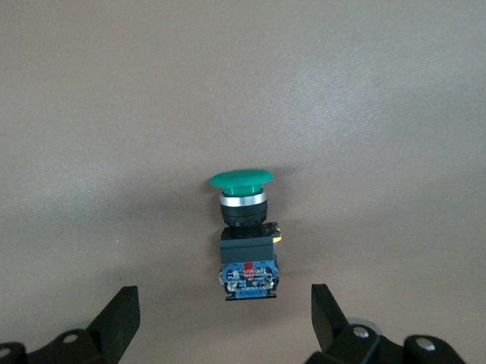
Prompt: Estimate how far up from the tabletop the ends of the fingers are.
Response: 4.3cm.

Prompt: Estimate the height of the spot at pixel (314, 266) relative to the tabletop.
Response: 0.0cm.

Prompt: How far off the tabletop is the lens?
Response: 20.0cm.

